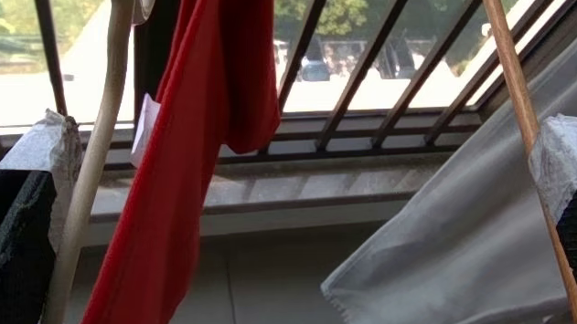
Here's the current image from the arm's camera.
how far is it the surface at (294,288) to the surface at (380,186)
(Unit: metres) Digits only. 0.34
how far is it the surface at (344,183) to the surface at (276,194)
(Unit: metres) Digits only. 0.15
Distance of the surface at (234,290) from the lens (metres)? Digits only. 1.38
